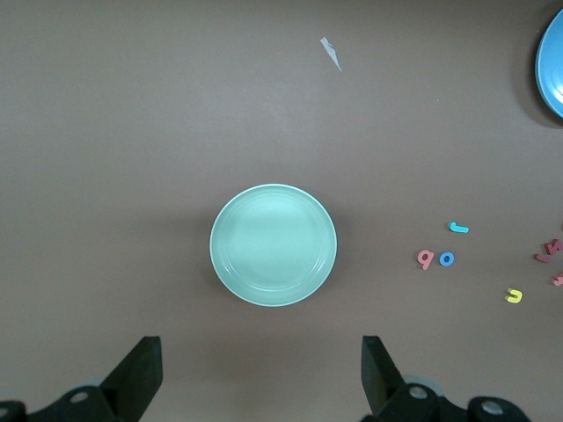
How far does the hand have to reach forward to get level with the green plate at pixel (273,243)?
39.1cm
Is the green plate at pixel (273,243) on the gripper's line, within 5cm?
yep
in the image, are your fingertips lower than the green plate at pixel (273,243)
yep
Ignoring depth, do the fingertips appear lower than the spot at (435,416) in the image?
nope
